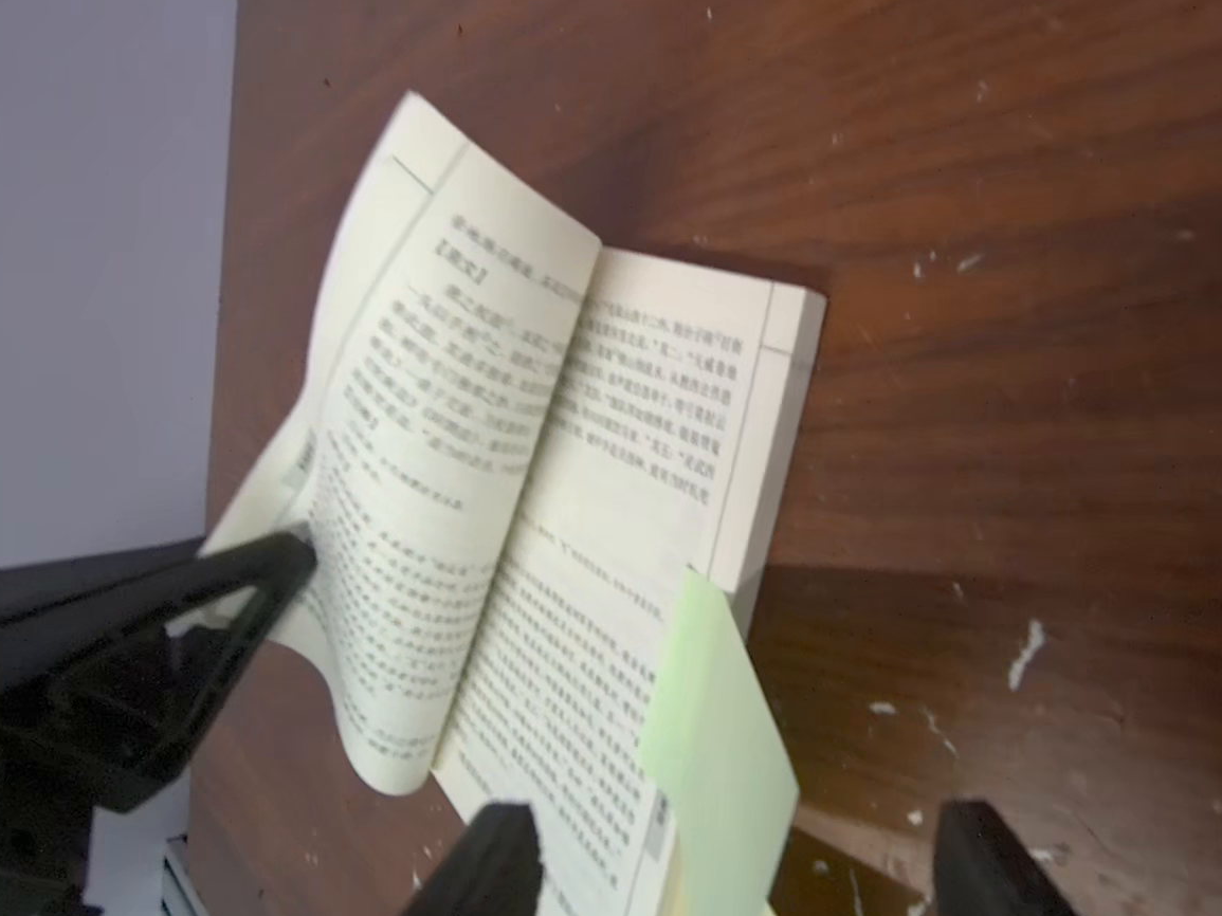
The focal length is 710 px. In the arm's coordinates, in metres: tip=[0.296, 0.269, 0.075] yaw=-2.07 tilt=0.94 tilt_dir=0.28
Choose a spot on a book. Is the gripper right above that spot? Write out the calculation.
Book: pixel (528, 445)
Where the gripper would land: (943, 735)
Error right in the picture ≈ -0.117 m
Error up in the picture ≈ 0.059 m
Picture right, in the arm's axes = (cos(yaw), sin(yaw)) = (cos(-2.07), sin(-2.07)) = (-0.479, -0.878)
Picture up, in the arm's axes = (-sin(yaw), cos(yaw)) = (0.878, -0.479)
Move = error right × picture right + error up × picture up = -0.117 × (-0.479, -0.878) + 0.059 × (0.878, -0.479) = (0.108, 0.074) m
Target = tip + move = (0.296, 0.269) + (0.108, 0.074) = (0.404, 0.343) m
Length of the move = √(0.108² + 0.074²) = 0.131 m
Lined up (within 0.02 m)? 0.131 ≥ 0.02, so no
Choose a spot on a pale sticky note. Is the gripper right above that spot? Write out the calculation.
Pale sticky note: pixel (712, 753)
Where the gripper would land: (943, 735)
Error right in the picture ≈ -0.055 m
Error up in the picture ≈ -0.013 m
Picture right, in the arm's axes = (cos(yaw), sin(yaw)) = (cos(-2.07), sin(-2.07)) = (-0.479, -0.878)
Picture up, in the arm's axes = (-sin(yaw), cos(yaw)) = (0.878, -0.479)
Move = error right × picture right + error up × picture up = -0.055 × (-0.479, -0.878) + (-0.013) × (0.878, -0.479) = (0.015, 0.055) m
Target = tip + move = (0.296, 0.269) + (0.015, 0.055) = (0.311, 0.324) m
Length of the move = √(0.015² + 0.055²) = 0.057 m
Lined up (within 0.02 m)? 0.057 ≥ 0.02, so no
